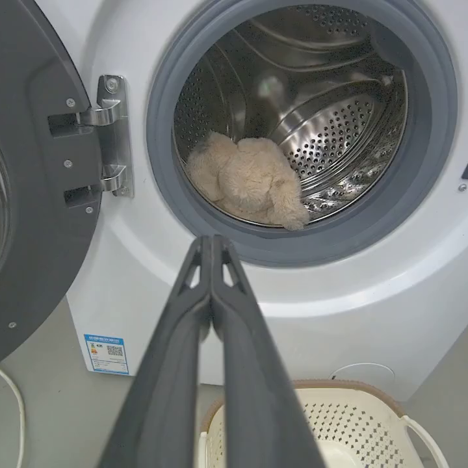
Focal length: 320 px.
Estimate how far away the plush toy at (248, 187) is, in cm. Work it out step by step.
Real size ~ 12.7 cm
Edges: (241, 218), (260, 138)
Size in the image = sqrt((260 - 241)**2 + (218 - 138)**2) = 82 px
Distance from the camera = focal length * real size / size in the image = 320 * 12.7 / 82 = 49.6 cm
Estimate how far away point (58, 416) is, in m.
0.553
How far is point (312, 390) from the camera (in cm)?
47.8
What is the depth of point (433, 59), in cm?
29.7
